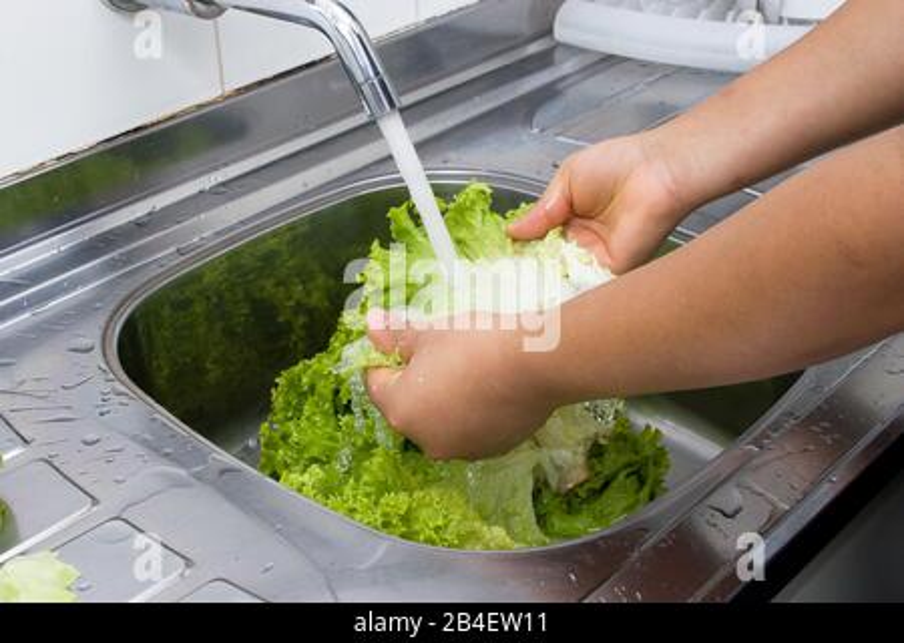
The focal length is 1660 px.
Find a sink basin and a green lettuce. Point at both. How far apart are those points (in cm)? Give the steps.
Sink basin: at (298, 312), depth ≈ 127.4 cm
Green lettuce: at (457, 493), depth ≈ 105.8 cm
Gap in the image plane ≈ 16.8 cm
Depth gap = 127.4 - 105.8 = 21.6 cm
Total distance = sqrt(gap in the image plane^2 + depth gap^2) = sqrt(16.8^2 + 21.6^2) = 27.4 cm
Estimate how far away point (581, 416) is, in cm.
110.2
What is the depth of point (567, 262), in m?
1.124
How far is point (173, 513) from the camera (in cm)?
95.9
